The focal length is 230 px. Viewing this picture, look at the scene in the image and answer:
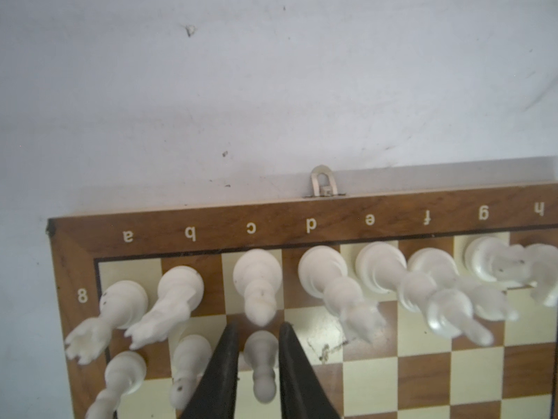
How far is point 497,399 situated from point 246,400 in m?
0.119

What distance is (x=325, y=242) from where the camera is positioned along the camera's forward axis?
4.08 inches

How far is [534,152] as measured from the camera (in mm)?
128

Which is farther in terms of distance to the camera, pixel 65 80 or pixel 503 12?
pixel 503 12

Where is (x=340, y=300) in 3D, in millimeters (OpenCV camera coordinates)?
(18, 25, 72)

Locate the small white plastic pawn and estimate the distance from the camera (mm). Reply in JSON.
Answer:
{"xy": [261, 357], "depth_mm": 97}

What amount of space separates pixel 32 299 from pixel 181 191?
8.7 centimetres

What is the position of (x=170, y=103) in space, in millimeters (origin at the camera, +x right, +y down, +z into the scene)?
(-50, -46, 102)

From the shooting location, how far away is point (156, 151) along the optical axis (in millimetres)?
104

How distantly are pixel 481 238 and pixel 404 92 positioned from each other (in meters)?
0.070

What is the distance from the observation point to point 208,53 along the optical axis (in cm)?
10.2

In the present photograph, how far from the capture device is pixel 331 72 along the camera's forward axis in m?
0.110

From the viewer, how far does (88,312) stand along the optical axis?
94 millimetres

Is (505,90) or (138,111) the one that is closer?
(138,111)

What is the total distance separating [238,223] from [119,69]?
3.30 inches

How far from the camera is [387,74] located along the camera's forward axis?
11.4 cm

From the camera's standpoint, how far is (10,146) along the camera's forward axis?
95 mm
